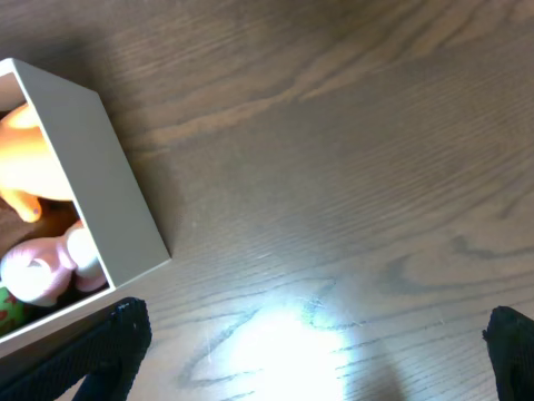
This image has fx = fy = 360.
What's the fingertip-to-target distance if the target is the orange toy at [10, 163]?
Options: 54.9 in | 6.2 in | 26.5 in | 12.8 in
12.8 in
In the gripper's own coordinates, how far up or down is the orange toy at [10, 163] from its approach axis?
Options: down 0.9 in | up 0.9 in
down 0.9 in
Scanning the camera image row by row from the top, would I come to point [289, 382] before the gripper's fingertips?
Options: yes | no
no
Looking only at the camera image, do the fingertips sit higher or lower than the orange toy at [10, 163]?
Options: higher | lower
lower
